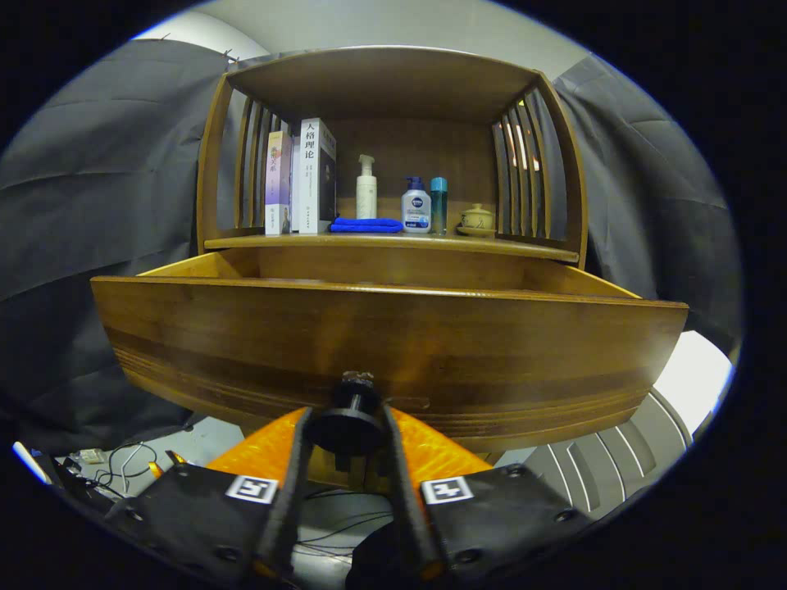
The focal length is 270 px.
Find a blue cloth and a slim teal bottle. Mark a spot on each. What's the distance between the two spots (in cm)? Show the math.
Blue cloth: pixel (367, 226), depth ≈ 47.3 cm
Slim teal bottle: pixel (436, 181), depth ≈ 47.9 cm
Difference across the image ≈ 19.2 cm
Depth difference = 47.9 - 47.3 = 0.6 cm
Total distance = √(difference across the image² + depth difference²) = √(19.2² + 0.6²) = 19.2 cm
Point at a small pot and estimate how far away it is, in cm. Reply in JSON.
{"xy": [476, 218], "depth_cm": 49.2}
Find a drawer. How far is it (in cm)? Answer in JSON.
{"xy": [509, 349], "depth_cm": 12.7}
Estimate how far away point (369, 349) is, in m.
0.14
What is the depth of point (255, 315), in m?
0.14
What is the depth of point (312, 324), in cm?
13.9
